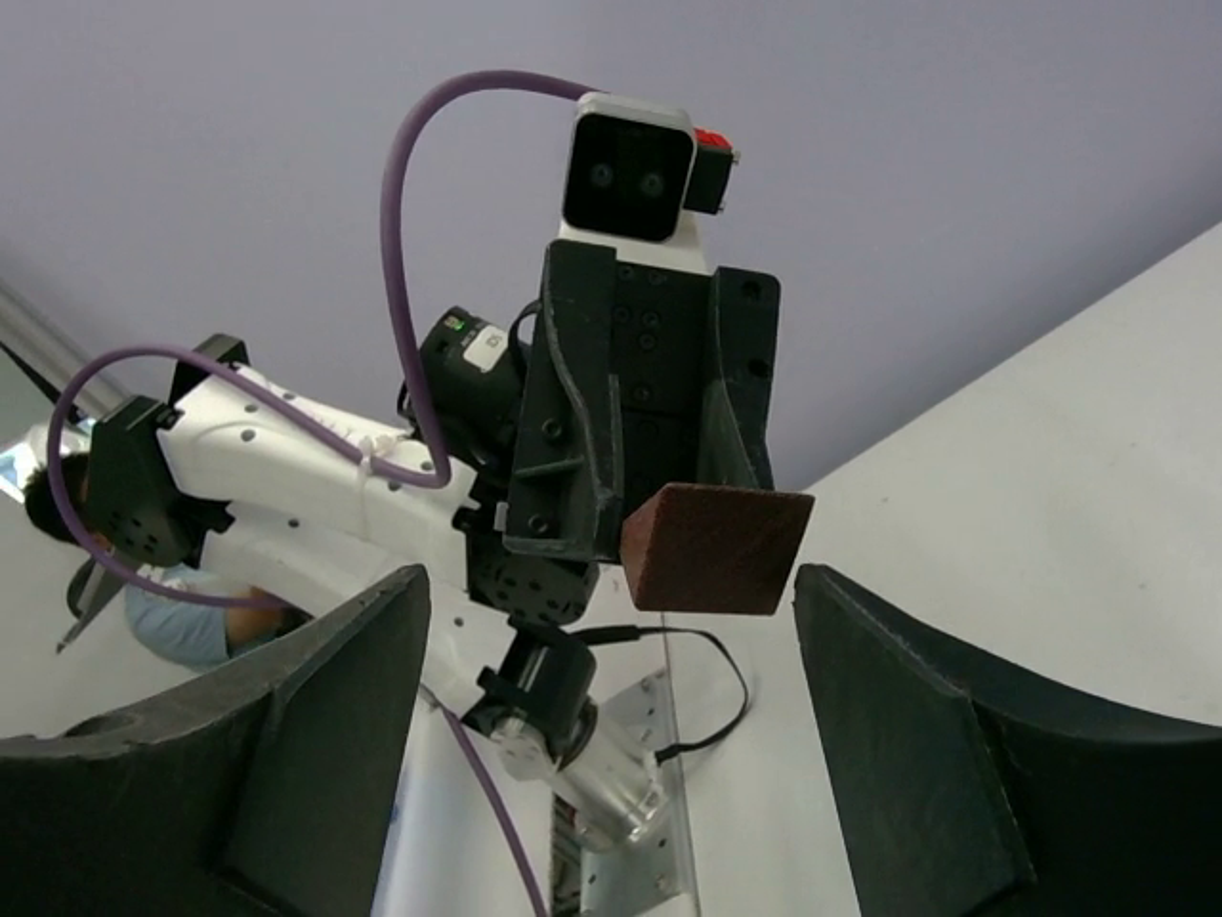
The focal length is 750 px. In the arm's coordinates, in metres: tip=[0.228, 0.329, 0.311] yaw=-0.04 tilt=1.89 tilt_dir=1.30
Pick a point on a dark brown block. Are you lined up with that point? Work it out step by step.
Dark brown block: at (707, 549)
Spot straight below the gripper: (619, 560)
Gap right in the picture ≈ 0.018 m
Gap up in the picture ≈ -0.007 m
Picture right, in the arm's axes = (cos(yaw), sin(yaw)) = (cos(-0.04), sin(-0.04)) = (0.999, -0.040)
Picture up, in the arm's axes = (-sin(yaw), cos(yaw)) = (0.040, 0.999)
Move = gap right × picture right + gap up × picture up = 0.018 × (0.999, -0.040) + (-0.007) × (0.040, 0.999) = (0.018, -0.008) m
New position = tip + move = (0.228, 0.329) + (0.018, -0.008) = (0.246, 0.321) m
Length of the move = √(0.018² + (-0.008)²) = 0.01970 m
Lined up (within 0.02 m)? 0.01970 < 0.02, so yes
